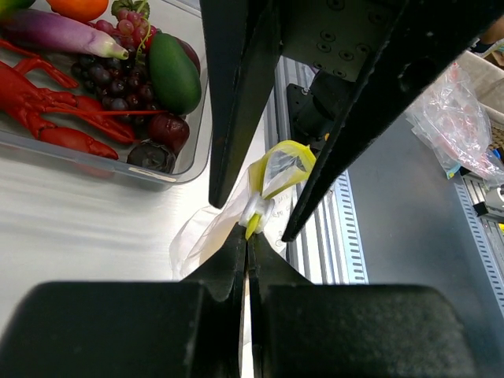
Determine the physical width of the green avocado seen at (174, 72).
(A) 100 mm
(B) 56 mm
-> (B)
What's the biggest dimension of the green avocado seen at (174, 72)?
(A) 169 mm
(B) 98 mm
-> (B)
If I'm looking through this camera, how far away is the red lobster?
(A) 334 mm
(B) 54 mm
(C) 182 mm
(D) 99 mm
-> (A)
